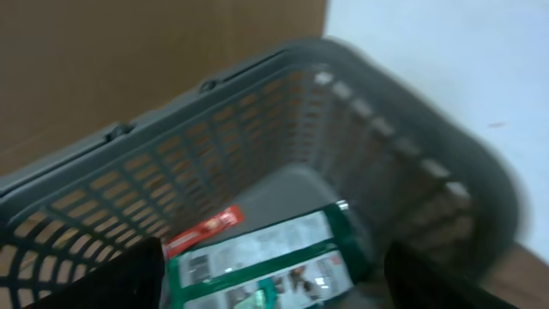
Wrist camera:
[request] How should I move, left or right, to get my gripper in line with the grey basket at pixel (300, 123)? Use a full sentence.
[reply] Aligning the TCP with the grey basket at pixel (300, 123) requires a shift to the right.
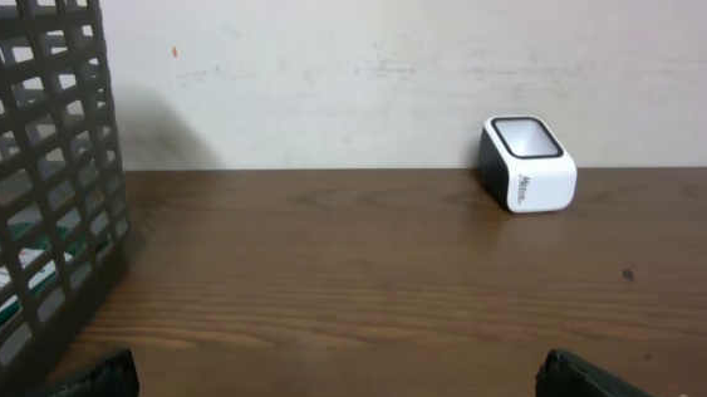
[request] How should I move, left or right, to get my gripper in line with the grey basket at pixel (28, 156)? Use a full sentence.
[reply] Aligning the TCP with the grey basket at pixel (28, 156) requires a shift to the left.
